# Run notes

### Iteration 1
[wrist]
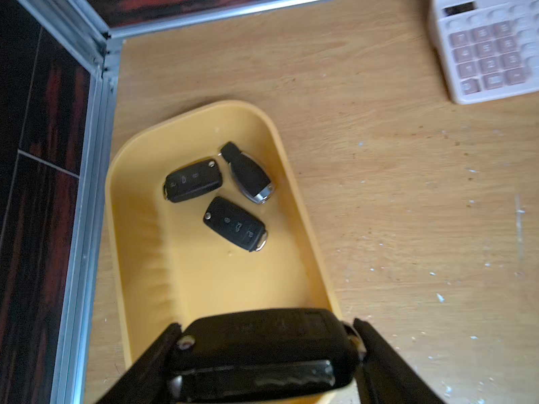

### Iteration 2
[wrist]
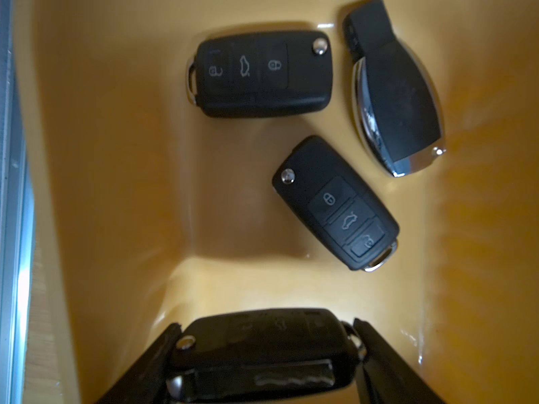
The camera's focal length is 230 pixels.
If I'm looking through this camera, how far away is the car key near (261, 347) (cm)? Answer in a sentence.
From the viewpoint of this photo, the car key near (261, 347) is 6.4 cm away.
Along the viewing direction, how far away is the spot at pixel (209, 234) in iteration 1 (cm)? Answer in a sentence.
The distance between the camera and the spot at pixel (209, 234) in iteration 1 comes out to 24.9 cm.
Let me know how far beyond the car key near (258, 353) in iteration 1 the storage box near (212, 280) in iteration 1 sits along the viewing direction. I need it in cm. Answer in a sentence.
The distance from the camera to the storage box near (212, 280) in iteration 1 minus the distance to the car key near (258, 353) in iteration 1 comes out to 17.0 cm.
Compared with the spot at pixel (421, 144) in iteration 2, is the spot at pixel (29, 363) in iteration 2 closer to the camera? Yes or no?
No
